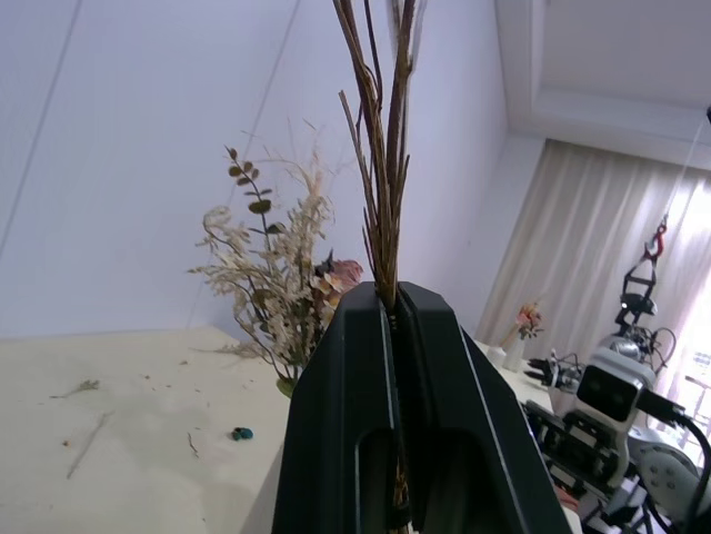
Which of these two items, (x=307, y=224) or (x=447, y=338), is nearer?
(x=447, y=338)

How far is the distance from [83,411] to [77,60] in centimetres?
42.2

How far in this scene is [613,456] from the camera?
1.062 feet

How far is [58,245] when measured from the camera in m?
0.61

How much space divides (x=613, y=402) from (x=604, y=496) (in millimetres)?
71

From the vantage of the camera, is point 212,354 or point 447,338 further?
point 212,354

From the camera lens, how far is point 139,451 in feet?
1.49

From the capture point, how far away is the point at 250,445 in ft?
1.77

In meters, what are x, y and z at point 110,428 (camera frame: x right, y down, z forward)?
(-0.265, 0.175, 0.470)

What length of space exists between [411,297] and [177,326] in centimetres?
84.3

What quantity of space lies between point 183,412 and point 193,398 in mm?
40

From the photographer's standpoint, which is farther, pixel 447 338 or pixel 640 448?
pixel 640 448

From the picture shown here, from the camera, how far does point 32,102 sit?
518 mm

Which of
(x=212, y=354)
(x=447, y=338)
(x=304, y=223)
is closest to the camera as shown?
(x=447, y=338)

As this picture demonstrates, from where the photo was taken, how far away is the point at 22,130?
0.52 m

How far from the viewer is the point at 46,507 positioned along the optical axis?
34.7 centimetres

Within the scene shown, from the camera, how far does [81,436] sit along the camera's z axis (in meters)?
0.44

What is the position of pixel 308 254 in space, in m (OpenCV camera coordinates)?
(-0.034, -0.010, 0.323)

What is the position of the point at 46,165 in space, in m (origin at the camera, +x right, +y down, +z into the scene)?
(-0.396, -0.132, 0.555)

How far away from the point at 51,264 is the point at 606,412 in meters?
0.69

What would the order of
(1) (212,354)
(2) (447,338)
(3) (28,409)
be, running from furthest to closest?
(1) (212,354)
(3) (28,409)
(2) (447,338)

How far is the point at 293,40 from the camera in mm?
843

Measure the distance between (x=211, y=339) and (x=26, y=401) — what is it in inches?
15.36
